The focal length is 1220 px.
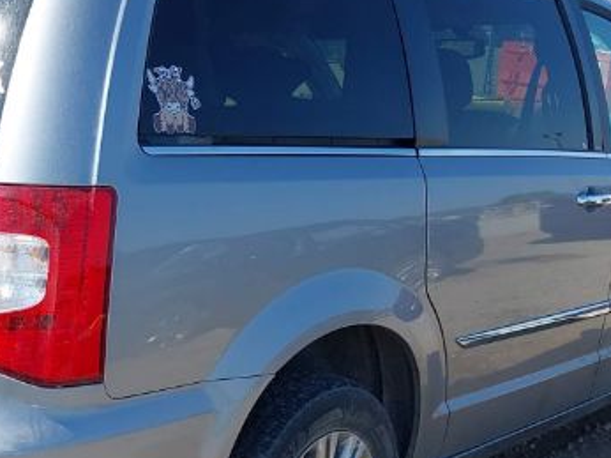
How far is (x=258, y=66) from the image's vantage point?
301 cm

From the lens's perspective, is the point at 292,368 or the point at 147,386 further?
the point at 292,368

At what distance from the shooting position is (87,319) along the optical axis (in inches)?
95.3

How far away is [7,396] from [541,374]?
223 centimetres

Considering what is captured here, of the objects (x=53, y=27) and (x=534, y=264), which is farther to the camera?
(x=534, y=264)

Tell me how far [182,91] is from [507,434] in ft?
6.22

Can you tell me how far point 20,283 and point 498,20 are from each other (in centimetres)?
222

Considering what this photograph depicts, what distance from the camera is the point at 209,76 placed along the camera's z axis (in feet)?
9.35

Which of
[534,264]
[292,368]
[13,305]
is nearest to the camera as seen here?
[13,305]

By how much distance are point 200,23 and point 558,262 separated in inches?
67.4

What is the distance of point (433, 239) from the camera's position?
3.42m

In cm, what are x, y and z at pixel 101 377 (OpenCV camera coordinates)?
(-42, 30, 245)

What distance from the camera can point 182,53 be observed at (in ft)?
9.14

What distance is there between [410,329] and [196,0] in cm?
108

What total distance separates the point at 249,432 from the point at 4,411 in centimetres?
73

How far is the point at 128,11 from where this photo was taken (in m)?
2.65

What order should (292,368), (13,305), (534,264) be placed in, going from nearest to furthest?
(13,305), (292,368), (534,264)

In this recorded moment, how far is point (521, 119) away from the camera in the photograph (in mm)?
4035

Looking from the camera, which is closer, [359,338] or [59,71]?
[59,71]

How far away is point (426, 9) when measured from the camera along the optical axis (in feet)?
12.0

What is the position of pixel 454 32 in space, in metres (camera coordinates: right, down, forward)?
(0.45, -0.59, 3.79)

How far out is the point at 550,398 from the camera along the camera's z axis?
4.25m

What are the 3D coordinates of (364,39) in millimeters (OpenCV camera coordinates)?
(158, -519, 3413)
